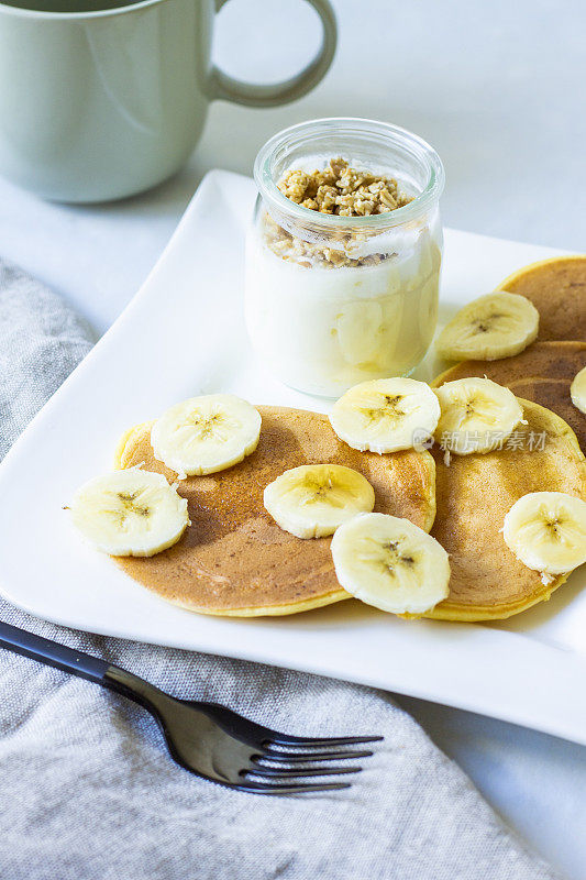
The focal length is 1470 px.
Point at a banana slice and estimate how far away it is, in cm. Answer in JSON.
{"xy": [390, 563], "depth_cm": 42.9}
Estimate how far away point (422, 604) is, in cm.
42.2
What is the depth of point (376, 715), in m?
0.42
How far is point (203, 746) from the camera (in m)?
0.41
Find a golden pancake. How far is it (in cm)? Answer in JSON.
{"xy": [249, 532], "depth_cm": 45.1}
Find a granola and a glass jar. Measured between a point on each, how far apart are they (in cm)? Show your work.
Granola: at (335, 201), depth: about 49.3 cm
Glass jar: at (344, 262), depth: about 48.7 cm
Offset in the image plane: about 2.1 cm
Depth offset = 49.3 - 48.7 = 0.6 cm
Total distance = sqrt(offset in the image plane^2 + depth offset^2) = sqrt(2.1^2 + 0.6^2) = 2.2 cm
